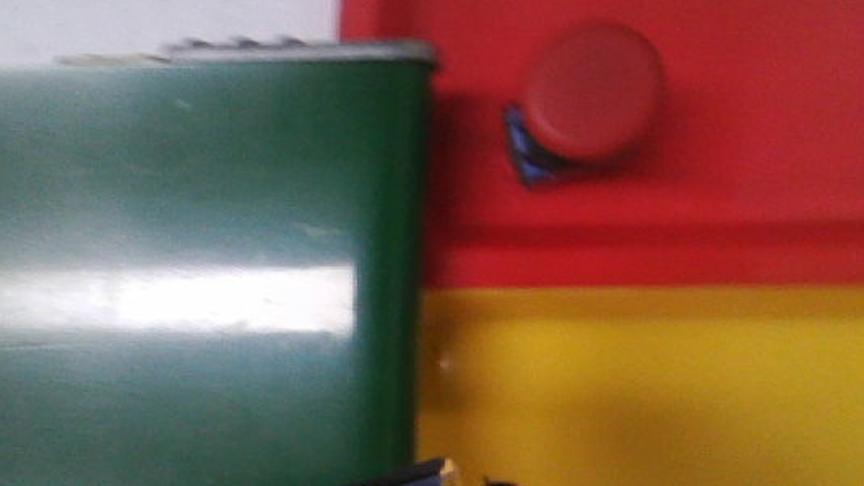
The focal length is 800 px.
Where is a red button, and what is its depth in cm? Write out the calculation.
Location: (595, 88)
Opposite edges: (561, 155), (626, 26)
Apparent size = √((626 - 561)² + (155 - 26)²) = 144 px
Real size ≈ 3.8 cm
Distance = focal length × real size / apparent size = 800 × 3.8 / 144 = 21.1 cm
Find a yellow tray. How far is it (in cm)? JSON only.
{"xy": [692, 429], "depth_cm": 29.0}
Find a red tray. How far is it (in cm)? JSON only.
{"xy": [754, 186], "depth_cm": 28.5}
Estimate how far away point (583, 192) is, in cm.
29.0
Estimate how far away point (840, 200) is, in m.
0.282
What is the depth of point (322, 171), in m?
0.232
